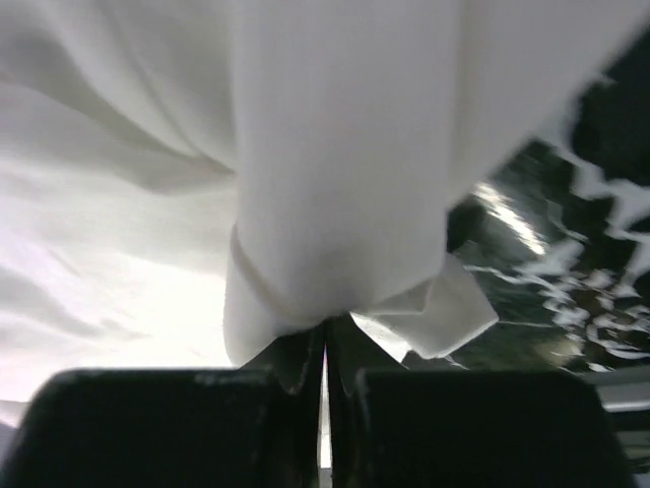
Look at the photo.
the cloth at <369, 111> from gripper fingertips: 8.4 cm
